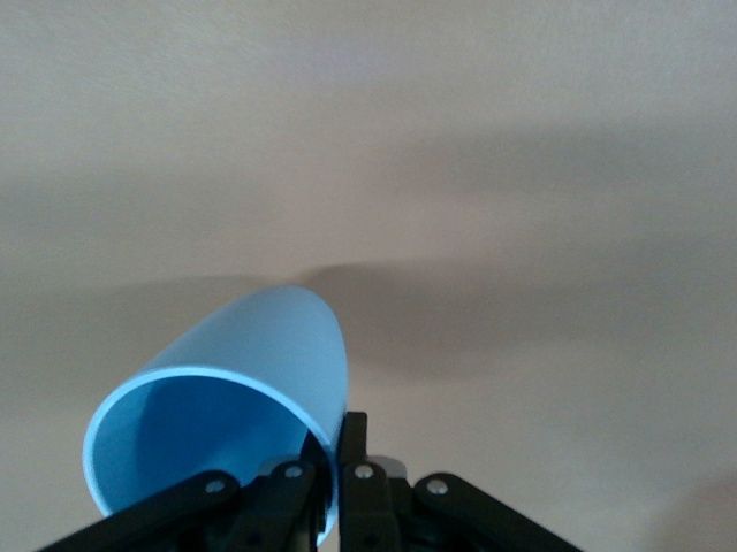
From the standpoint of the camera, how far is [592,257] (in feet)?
0.834

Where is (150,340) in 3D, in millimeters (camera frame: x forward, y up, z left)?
(267, -38, 133)

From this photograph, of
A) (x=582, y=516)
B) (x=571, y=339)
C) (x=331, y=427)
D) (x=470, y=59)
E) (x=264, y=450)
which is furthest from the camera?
(x=582, y=516)

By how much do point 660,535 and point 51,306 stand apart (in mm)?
461

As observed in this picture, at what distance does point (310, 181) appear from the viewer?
0.764ft

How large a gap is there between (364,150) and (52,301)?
0.199 meters

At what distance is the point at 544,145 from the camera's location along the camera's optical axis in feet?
0.753

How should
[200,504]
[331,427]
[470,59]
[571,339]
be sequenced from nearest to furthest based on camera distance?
[200,504] < [331,427] < [470,59] < [571,339]

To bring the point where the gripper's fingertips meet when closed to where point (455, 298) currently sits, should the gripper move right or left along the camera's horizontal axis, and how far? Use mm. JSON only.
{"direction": "right", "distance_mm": 60}

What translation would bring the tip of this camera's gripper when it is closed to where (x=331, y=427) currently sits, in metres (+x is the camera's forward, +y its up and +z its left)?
(-0.032, 0.015, 0.001)

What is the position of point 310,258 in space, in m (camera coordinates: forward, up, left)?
(0.249, 0.011, 0.034)

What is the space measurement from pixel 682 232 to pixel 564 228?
0.225ft

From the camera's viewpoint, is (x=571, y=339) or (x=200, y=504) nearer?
(x=200, y=504)

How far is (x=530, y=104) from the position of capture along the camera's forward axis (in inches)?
8.72

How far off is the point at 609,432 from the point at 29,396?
0.383 meters

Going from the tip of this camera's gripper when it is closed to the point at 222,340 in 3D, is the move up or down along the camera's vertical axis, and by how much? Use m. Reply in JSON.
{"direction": "up", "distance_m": 0.041}

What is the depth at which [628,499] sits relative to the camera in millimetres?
330

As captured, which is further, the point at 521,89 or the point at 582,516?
the point at 582,516

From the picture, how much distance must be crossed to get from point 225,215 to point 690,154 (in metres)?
0.249

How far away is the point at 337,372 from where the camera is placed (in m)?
0.165

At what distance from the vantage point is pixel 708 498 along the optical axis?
0.332 m

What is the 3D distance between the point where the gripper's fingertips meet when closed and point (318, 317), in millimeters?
54

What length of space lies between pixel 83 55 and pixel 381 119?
143 mm

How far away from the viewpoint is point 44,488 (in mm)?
309

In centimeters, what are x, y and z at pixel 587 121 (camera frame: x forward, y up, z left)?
(22.5, 8.0, -11.0)

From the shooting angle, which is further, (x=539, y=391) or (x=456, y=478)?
(x=539, y=391)

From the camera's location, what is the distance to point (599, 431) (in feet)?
0.998
